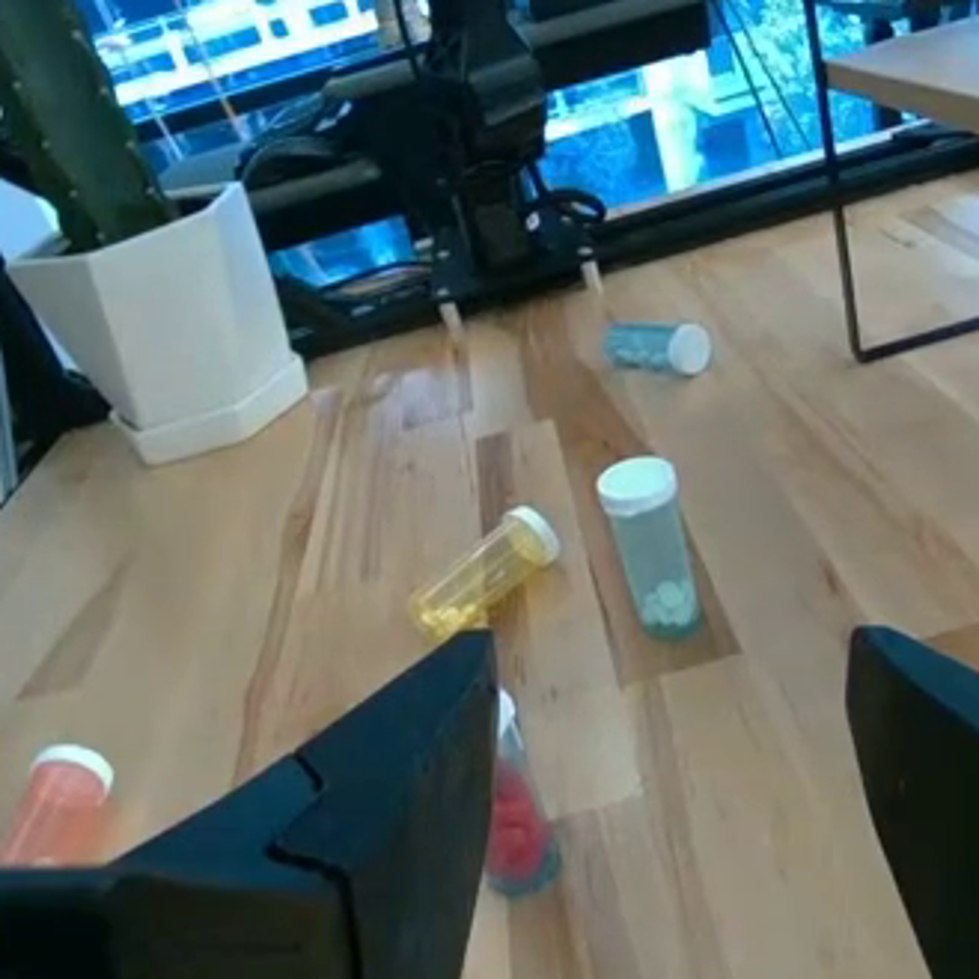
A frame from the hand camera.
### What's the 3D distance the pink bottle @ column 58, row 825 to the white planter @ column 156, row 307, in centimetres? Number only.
33.1

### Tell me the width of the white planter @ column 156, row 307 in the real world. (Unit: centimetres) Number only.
12.6

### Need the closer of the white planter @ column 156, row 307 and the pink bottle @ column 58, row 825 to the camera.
pink bottle

